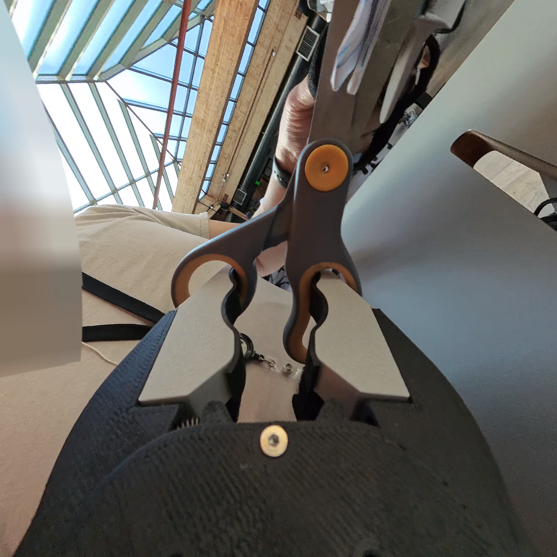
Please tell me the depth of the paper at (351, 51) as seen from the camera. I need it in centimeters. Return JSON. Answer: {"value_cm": 9.0}
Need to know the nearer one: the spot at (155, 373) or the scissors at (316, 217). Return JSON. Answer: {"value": "spot at (155, 373)"}
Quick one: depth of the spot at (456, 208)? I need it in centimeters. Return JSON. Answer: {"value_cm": 17.3}
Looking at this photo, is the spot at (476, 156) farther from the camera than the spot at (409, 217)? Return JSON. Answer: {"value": false}
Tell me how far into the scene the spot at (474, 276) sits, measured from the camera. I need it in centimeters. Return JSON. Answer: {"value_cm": 13.3}
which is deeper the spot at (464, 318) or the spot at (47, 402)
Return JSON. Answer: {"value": "spot at (47, 402)"}
